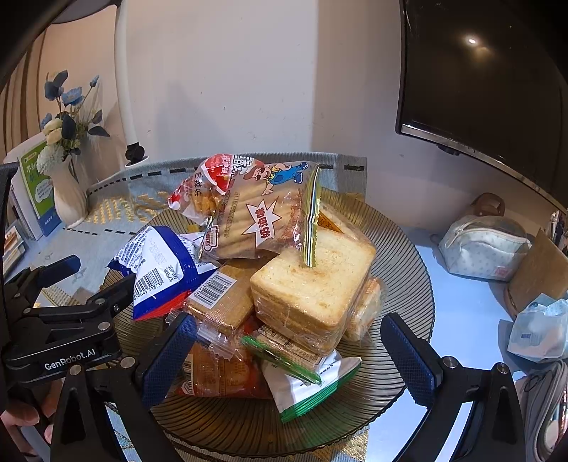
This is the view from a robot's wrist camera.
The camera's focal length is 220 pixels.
Input: What's the depth of the barcoded cracker pack near (220, 298) in this frame? Roughly is fine.
Output: Roughly 0.12 meters.
Input: How far from the camera would you say the blue-and-white packet near (159, 263) is? Roughly is fine.
Output: About 0.13 meters from the camera.
Input: Measure the green-edged packet near (309, 387) to the blue-and-white packet near (159, 263), straight line. Roughly is fine.
Output: Approximately 0.12 meters.
Input: Compare the cartoon biscuit packet near (256, 220) with the point at (215, 334): which one is closer to the camera?
Output: The point at (215, 334) is closer.
